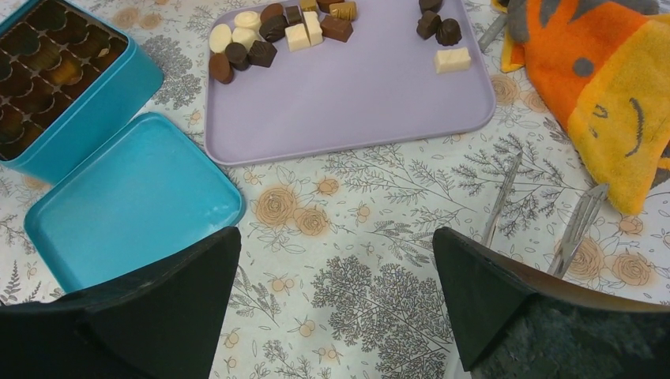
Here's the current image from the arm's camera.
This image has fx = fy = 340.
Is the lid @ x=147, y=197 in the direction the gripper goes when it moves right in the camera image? no
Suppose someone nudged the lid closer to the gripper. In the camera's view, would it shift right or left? right
